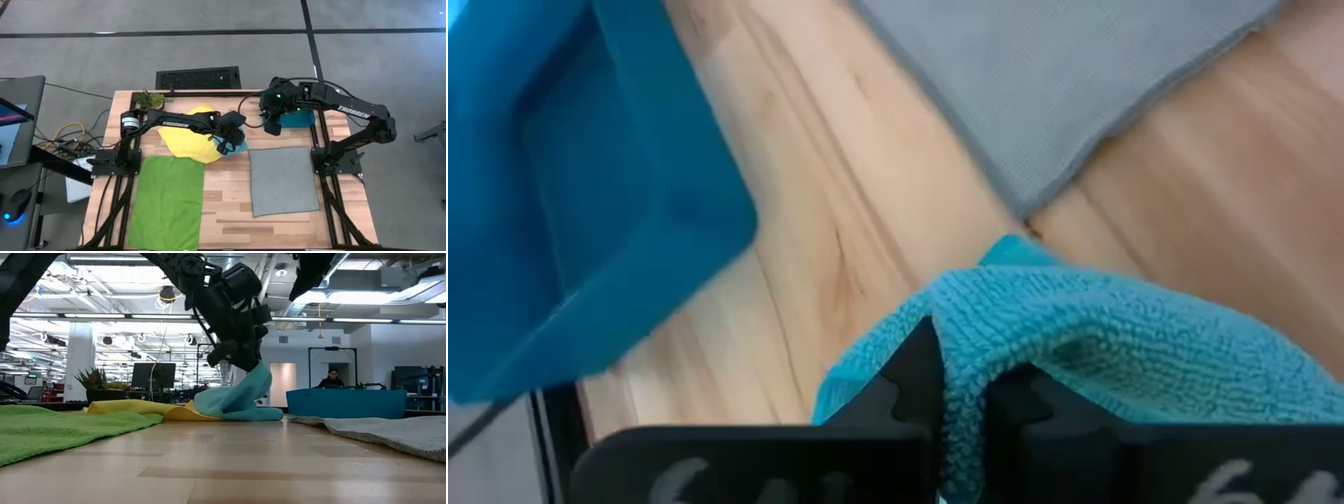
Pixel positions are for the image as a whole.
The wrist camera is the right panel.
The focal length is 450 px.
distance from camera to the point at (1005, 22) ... 196 millimeters.
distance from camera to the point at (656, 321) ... 266 millimeters.
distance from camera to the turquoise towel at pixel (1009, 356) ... 77 millimeters.
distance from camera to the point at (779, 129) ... 254 millimeters.
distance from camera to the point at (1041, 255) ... 168 millimeters.
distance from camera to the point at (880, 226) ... 215 millimeters.
